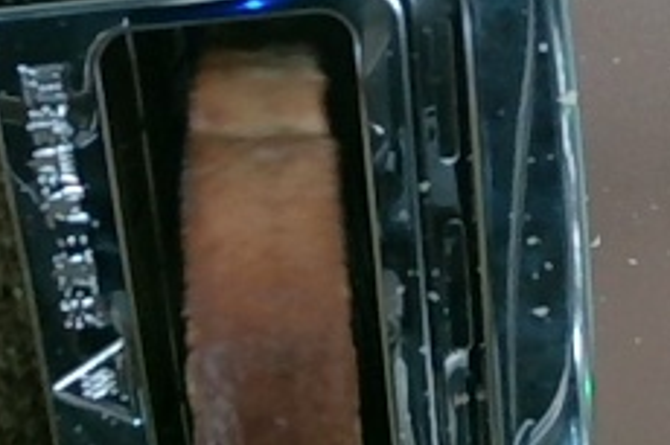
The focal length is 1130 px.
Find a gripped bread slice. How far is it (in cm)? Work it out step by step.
Location: (263, 210)
Edges: (196, 441), (359, 431)
Apparent size = √((359 − 196)² + (441 − 431)²) = 163 px
Physical size ≈ 1.9 cm
Depth = focal length × physical size / apparent size = 1130 × 1.9 / 163 = 13.2 cm
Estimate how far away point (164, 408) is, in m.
0.172
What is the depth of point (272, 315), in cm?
13.0
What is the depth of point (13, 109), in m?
0.157
